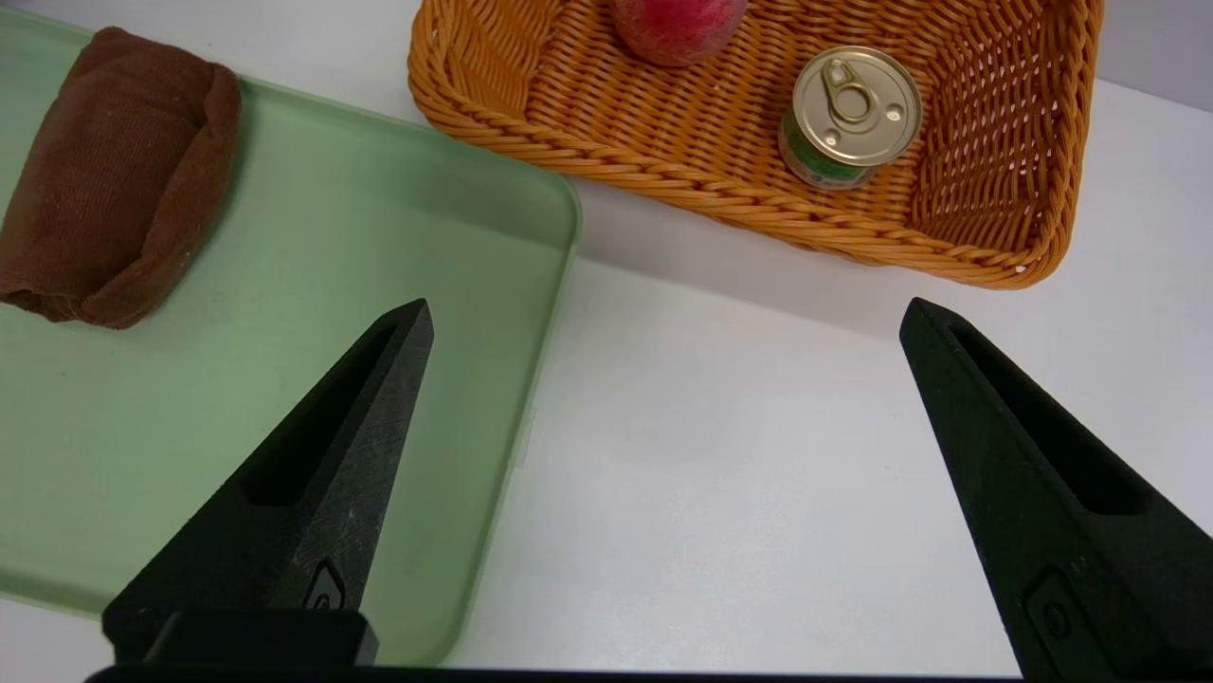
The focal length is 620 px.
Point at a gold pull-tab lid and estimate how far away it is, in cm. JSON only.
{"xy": [840, 77], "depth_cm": 31.2}
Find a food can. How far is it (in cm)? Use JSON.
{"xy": [853, 119], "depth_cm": 30.8}
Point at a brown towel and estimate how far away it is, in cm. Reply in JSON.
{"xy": [116, 202], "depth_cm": 25.7}
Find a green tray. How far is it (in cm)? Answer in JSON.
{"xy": [381, 216], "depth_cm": 32.6}
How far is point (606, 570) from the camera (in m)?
0.31
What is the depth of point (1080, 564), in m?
0.07
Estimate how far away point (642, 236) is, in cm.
34.1
